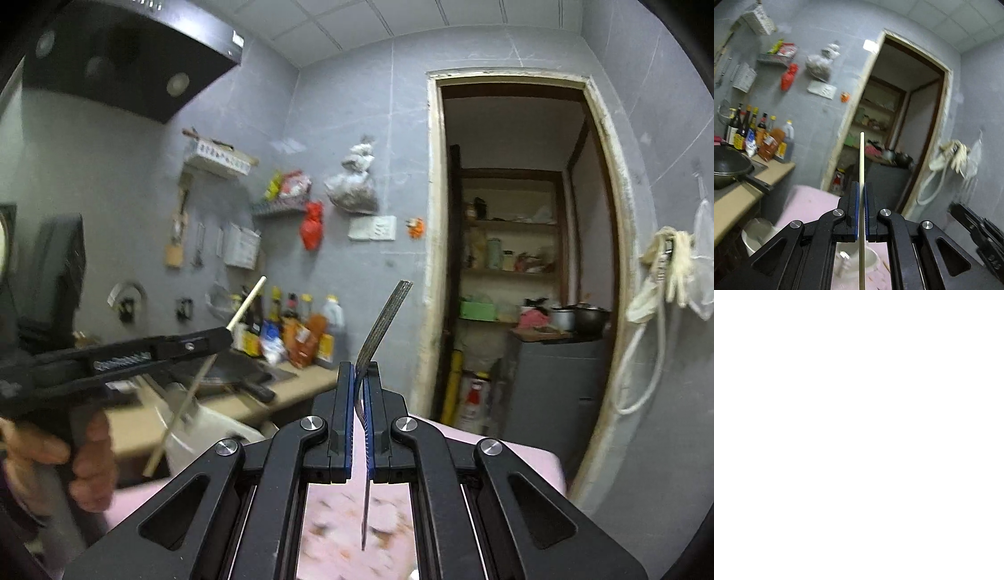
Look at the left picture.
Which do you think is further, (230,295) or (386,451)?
(230,295)

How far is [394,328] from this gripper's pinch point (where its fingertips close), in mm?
810

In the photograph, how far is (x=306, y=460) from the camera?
0.223 ft

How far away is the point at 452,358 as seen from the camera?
172.5 cm

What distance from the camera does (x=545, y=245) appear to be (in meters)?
1.744

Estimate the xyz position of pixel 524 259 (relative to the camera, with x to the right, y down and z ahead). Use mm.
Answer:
(1309, -294, 1807)

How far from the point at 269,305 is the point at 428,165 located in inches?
32.61

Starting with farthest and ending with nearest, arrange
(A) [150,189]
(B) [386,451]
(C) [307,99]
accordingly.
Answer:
1. (C) [307,99]
2. (A) [150,189]
3. (B) [386,451]

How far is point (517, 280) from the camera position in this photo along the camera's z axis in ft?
6.079

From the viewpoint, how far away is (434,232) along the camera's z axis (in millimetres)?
875

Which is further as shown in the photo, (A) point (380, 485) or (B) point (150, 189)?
(B) point (150, 189)

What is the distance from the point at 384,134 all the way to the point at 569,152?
1518 mm

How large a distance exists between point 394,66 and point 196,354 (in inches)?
54.50

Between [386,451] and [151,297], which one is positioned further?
[151,297]

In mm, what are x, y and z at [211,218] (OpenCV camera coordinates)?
(-561, -314, 945)

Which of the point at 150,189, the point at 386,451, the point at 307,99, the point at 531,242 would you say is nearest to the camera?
the point at 386,451

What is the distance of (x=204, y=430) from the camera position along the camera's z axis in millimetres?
255

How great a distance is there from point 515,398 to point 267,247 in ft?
4.327

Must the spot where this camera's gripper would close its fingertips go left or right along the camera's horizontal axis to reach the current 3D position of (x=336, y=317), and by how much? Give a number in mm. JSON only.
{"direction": "left", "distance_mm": 59}

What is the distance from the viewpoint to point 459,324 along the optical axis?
81.15 inches

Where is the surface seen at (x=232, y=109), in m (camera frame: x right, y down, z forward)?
(-0.536, -0.827, 0.910)

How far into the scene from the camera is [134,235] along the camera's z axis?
26.55 inches

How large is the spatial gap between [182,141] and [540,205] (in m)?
2.347

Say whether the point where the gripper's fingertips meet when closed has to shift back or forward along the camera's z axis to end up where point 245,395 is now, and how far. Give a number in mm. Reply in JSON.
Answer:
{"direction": "forward", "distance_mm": 478}

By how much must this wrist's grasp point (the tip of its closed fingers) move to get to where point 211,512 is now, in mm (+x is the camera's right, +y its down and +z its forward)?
(-33, 12, -88)

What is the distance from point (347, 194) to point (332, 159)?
277 mm

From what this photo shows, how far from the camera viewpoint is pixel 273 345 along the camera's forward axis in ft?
3.093
